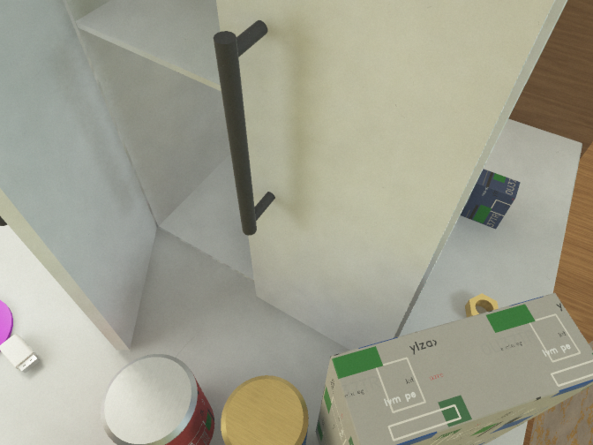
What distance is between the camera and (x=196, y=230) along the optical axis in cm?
58.6

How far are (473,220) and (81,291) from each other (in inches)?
18.49

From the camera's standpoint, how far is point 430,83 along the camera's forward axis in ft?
0.698

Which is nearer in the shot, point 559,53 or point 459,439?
point 459,439

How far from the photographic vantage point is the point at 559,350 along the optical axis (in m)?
0.280

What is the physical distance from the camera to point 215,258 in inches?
22.16

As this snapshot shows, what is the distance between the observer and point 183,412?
1.182 ft

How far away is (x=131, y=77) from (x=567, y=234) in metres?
1.582

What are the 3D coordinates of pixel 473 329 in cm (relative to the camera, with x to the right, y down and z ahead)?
(11.2, 6.8, 28.8)

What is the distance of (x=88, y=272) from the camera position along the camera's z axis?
1.309 ft

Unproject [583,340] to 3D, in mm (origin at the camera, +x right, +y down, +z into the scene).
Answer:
(182, 74, 284)

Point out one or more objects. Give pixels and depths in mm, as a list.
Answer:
- plug [19, 353]: 486 mm
- can [156, 404]: 364 mm
- box [458, 379]: 270 mm

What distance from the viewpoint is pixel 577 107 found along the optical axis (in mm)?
657

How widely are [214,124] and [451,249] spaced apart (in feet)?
1.121

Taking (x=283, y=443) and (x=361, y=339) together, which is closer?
(x=283, y=443)

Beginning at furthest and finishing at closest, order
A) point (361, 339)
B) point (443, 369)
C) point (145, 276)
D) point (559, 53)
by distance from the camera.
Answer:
point (559, 53)
point (145, 276)
point (361, 339)
point (443, 369)

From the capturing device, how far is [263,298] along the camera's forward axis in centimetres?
53.0

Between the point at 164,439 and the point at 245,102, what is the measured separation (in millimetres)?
254
